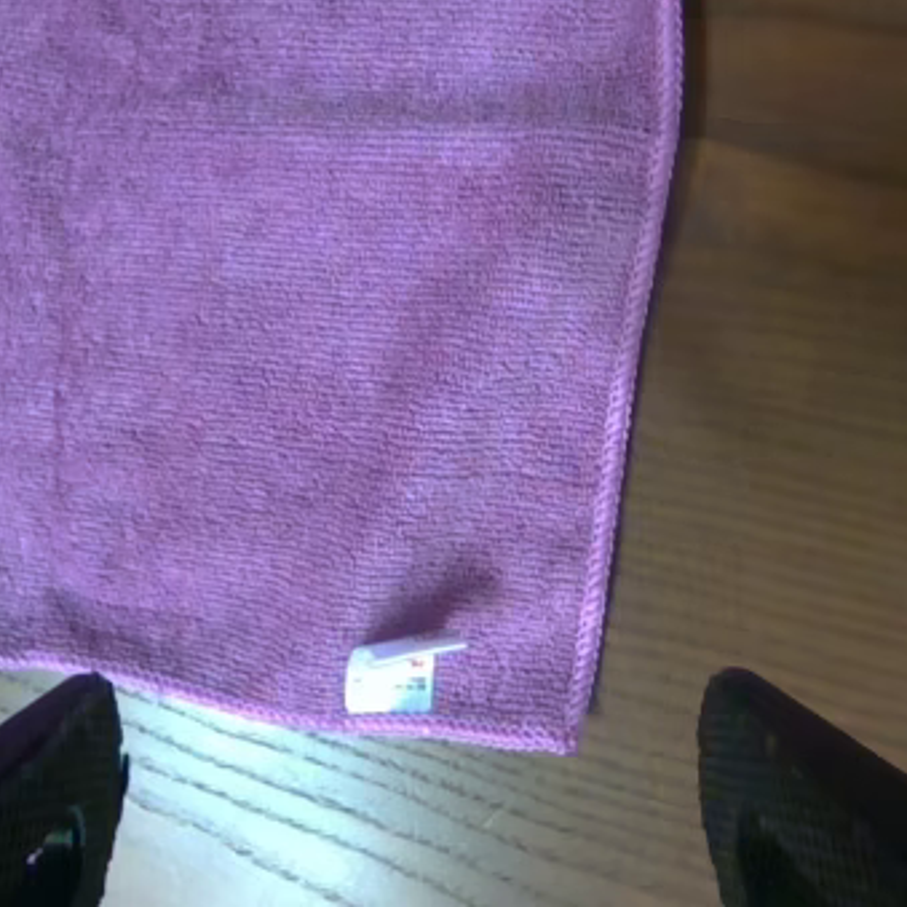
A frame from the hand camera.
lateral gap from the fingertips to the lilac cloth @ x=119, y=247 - 3 inches to the left.
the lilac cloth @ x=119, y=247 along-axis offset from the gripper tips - 5 inches.
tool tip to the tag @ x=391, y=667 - 4 inches.
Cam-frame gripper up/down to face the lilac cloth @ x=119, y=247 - Up.
